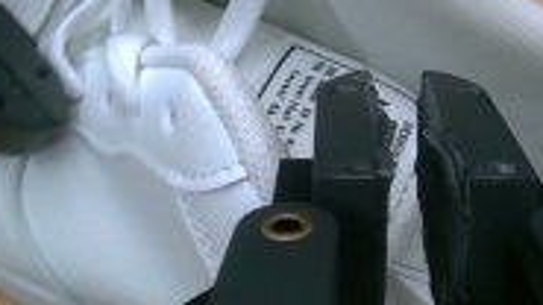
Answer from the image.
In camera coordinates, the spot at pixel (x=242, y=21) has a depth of six inches.
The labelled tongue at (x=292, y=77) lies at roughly six inches from the camera.
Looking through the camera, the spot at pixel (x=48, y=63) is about five inches away.
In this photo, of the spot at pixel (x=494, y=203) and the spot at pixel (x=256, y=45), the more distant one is the spot at pixel (x=256, y=45).
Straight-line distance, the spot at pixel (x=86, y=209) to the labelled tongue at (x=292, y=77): two inches.
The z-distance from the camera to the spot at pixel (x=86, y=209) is six inches.
